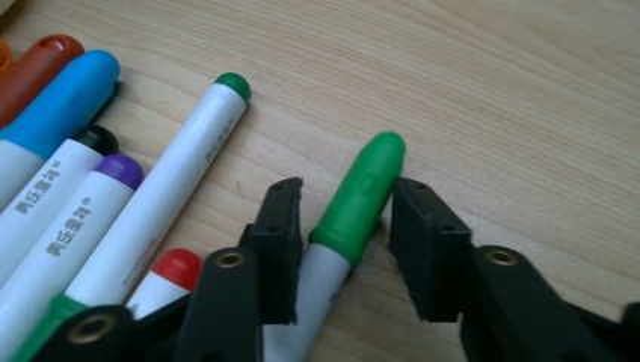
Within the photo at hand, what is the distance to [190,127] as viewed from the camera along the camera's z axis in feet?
0.37

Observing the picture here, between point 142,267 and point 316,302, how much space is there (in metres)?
0.05

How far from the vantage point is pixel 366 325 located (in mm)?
102

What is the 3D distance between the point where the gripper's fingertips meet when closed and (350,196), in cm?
2.3

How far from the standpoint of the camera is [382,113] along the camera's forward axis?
0.13 metres

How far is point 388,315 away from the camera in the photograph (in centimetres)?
10.3

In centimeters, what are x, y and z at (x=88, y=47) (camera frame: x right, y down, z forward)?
(-10.4, -6.0, 14.6)

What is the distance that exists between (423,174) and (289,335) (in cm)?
7.6

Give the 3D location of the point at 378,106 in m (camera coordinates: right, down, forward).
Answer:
(0.024, -0.031, 0.136)

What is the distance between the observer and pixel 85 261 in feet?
0.32

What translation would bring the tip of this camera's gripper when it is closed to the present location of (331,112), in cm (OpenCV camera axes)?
(-0.4, -3.5, 2.2)

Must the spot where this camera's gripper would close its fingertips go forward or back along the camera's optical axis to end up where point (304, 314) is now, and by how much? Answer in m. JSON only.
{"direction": "back", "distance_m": 0.025}

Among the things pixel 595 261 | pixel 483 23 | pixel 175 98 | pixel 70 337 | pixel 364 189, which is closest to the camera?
pixel 70 337

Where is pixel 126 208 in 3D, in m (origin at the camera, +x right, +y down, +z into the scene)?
(-0.060, 0.009, 0.101)

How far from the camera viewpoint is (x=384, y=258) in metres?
0.11

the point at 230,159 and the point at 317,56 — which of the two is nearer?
the point at 230,159

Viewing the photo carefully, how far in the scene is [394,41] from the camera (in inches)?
5.93

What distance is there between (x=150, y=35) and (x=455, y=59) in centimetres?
13.9

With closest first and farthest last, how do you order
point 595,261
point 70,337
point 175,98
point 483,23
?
point 70,337
point 595,261
point 175,98
point 483,23

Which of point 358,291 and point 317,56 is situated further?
point 317,56

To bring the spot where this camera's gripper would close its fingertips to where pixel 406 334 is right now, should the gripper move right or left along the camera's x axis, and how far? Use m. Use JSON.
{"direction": "right", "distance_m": 0.018}

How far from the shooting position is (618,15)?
0.16m

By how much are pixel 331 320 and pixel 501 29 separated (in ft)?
0.50

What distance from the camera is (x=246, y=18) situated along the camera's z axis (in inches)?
6.10

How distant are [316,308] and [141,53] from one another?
5.20 inches

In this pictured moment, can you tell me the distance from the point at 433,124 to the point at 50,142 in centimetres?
14.0
